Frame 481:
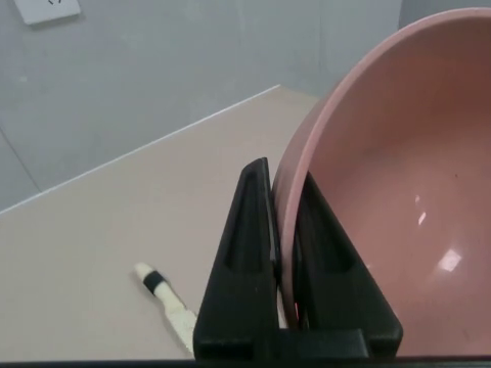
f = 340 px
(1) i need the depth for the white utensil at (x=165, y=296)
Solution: around 39.7 centimeters
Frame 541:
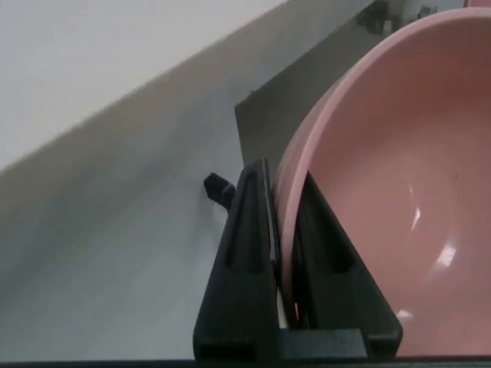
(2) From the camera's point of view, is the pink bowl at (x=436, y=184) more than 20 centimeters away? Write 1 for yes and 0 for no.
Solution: 0
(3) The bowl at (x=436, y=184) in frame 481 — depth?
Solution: around 15.6 centimeters
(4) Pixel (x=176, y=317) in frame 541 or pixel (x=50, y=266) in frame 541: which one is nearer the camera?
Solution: pixel (x=50, y=266) in frame 541
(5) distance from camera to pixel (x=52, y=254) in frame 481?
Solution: around 48.7 centimeters
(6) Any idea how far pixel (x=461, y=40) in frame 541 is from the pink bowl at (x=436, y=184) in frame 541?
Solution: around 6.9 centimeters
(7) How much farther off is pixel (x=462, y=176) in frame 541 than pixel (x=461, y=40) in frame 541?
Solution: around 4.2 centimeters
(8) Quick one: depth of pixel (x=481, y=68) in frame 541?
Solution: around 12.4 centimeters
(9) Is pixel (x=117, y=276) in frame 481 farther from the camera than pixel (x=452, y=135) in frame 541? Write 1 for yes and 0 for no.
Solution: 1
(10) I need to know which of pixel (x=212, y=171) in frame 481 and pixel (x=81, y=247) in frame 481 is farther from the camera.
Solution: pixel (x=212, y=171) in frame 481
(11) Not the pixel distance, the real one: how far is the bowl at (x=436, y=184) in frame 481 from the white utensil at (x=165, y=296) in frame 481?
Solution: around 33.3 centimeters
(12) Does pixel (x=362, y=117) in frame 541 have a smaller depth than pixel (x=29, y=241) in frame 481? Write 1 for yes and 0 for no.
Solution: 1
